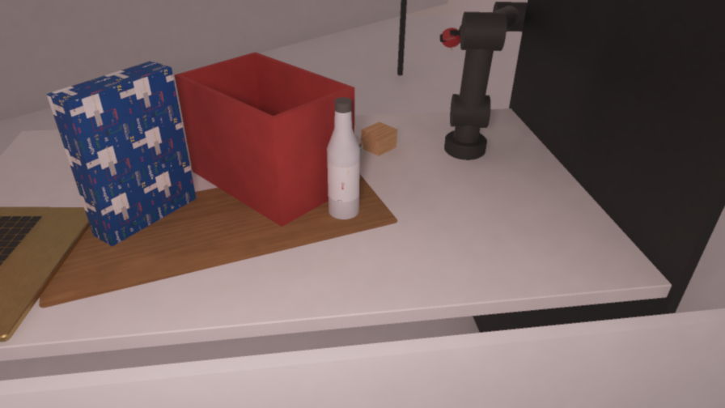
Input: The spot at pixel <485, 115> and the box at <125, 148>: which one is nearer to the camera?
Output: box at <125, 148>
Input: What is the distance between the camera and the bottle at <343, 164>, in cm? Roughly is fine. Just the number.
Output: 97
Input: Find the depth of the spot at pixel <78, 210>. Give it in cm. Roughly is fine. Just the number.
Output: 103
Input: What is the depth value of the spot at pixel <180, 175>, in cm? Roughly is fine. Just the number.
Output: 103
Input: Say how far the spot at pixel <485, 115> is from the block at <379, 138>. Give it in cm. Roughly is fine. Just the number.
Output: 24
